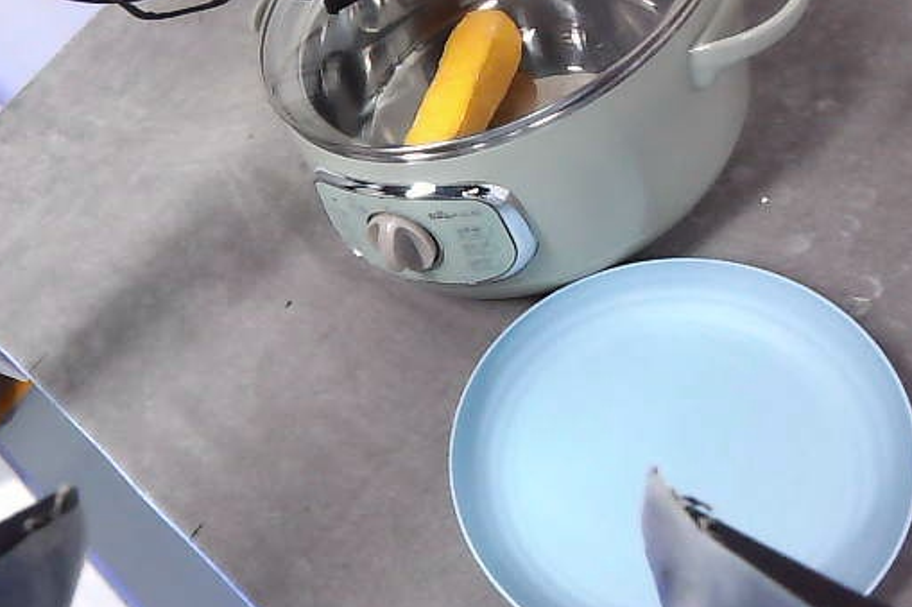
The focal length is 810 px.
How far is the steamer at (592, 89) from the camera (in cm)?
36.8
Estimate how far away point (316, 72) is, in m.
0.48
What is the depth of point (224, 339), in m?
0.55
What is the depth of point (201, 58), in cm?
73.6
